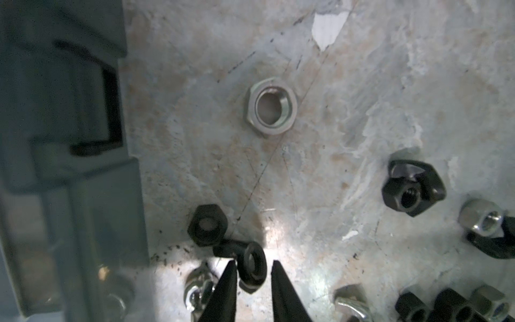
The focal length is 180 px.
| the silver nut seen at (269,107) distance along gripper axis | 3.3 centimeters |
| finger alignment to the silver nut seen at (269,107) | 0.9 centimeters to the right; 7.1 centimeters up |
| gripper tip distance to the black screw seen at (252,269) | 0.5 centimeters |
